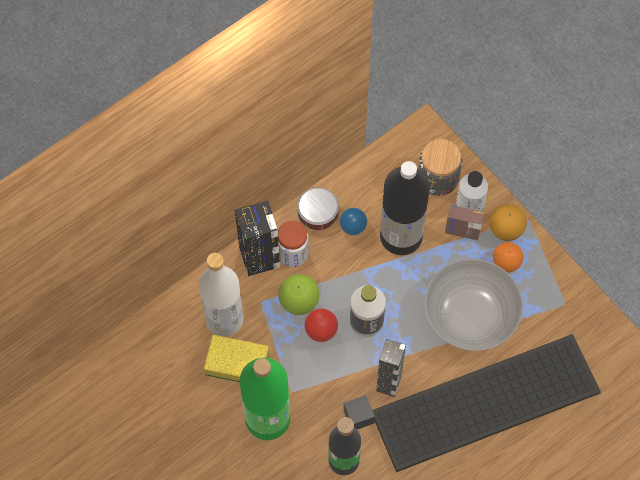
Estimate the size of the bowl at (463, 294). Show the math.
True size ≈ 19.1 cm
Edges: (440, 271), (507, 338)
Apparent size = √((507 − 440)² + (338 − 271)²) = 95 px
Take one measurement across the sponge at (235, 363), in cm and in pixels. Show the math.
True size ≈ 8.1 cm
Edges: (232, 380), (240, 340)
Apparent size = √((240 − 232)² + (380 − 340)²) = 41 px
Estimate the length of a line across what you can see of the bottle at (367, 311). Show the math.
True size ≈ 6.6 cm
Edges: (350, 311), (384, 311)
Apparent size = 384 − 350 = 34 px
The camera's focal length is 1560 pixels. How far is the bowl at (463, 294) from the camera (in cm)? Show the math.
Depth = focal length × true size / apparent size = 1560 × 19.1 / 95 = 313.6 cm
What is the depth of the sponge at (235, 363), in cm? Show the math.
Depth = focal length × true size / apparent size = 1560 × 8.1 / 41 = 308.2 cm
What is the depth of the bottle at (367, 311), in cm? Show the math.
Depth = focal length × true size / apparent size = 1560 × 6.6 / 34 = 302.8 cm
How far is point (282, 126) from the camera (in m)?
3.45
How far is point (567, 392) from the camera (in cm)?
304.7
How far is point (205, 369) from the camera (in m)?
3.05
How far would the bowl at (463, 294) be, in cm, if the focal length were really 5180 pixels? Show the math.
Depth = focal length × true size / apparent size = 5180 × 19.1 / 95 = 1041.5 cm
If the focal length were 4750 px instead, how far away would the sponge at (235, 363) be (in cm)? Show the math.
Depth = focal length × true size / apparent size = 4750 × 8.1 / 41 = 938.4 cm
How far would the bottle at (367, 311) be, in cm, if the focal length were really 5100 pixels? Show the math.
Depth = focal length × true size / apparent size = 5100 × 6.6 / 34 = 990.0 cm
